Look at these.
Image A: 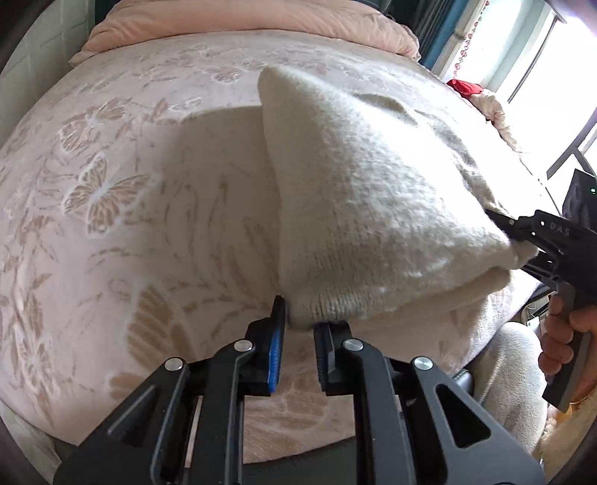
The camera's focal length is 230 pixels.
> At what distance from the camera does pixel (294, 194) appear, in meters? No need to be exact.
The camera is separated from pixel (294, 194) by 0.11 metres.
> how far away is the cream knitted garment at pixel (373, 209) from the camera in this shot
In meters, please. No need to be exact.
Along the camera's viewing axis, the cream knitted garment at pixel (373, 209) is 0.10 metres out.
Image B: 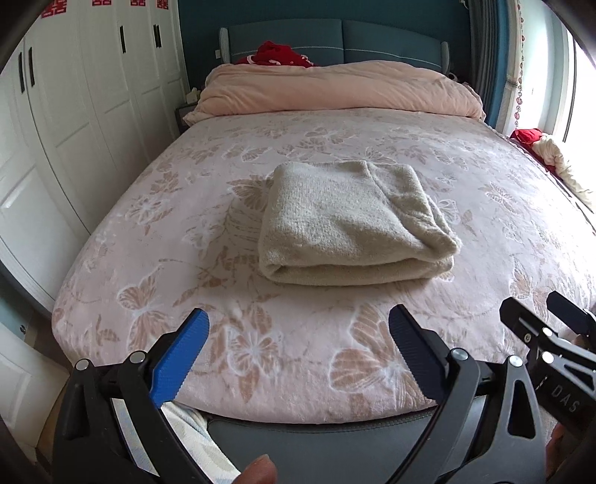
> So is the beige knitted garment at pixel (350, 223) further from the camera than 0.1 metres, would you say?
yes
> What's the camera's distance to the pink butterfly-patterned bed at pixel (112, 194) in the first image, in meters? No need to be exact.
The pink butterfly-patterned bed at pixel (112, 194) in the first image has a depth from the camera of 0.15 metres.
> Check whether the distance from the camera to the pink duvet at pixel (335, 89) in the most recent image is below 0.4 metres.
no
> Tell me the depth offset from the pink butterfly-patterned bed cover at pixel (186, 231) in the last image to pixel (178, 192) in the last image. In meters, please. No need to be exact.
The additional distance from the camera to pixel (178, 192) in the last image, beyond the pink butterfly-patterned bed cover at pixel (186, 231) in the last image, is 0.09 metres.
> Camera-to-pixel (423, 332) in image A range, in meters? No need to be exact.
Seen from the camera, pixel (423, 332) in image A lies at a depth of 0.15 metres.
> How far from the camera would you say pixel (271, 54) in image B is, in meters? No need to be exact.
The camera sees pixel (271, 54) in image B at a depth of 1.00 metres.
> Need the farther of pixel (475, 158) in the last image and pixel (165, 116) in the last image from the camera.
Of pixel (475, 158) in the last image and pixel (165, 116) in the last image, the more remote from the camera is pixel (165, 116) in the last image.
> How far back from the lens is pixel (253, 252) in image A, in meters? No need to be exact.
The camera is separated from pixel (253, 252) in image A by 0.15 metres.
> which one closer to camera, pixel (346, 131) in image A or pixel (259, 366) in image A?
Between pixel (346, 131) in image A and pixel (259, 366) in image A, the one that comes first in depth is pixel (259, 366) in image A.
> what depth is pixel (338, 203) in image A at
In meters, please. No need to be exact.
Relative to the camera, pixel (338, 203) in image A sits at a depth of 0.10 metres.
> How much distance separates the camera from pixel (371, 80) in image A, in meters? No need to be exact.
Seen from the camera, pixel (371, 80) in image A lies at a depth of 0.43 metres.
